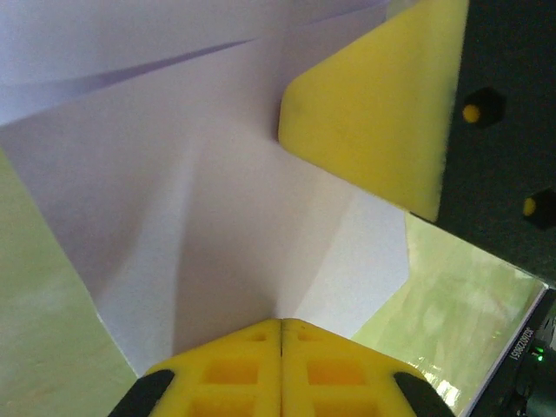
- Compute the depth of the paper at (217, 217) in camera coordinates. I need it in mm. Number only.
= 74
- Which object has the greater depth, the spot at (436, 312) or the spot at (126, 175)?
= spot at (436, 312)
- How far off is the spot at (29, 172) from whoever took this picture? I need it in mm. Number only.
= 51
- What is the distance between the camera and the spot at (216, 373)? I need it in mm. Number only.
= 70
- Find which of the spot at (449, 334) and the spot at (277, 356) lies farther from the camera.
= spot at (449, 334)
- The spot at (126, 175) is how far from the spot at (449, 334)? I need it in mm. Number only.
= 189
